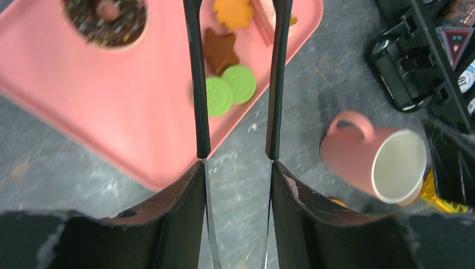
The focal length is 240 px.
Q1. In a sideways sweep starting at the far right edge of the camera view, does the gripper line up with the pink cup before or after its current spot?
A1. before

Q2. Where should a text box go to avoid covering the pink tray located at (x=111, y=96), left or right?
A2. right

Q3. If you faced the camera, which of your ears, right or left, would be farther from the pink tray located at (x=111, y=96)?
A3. left

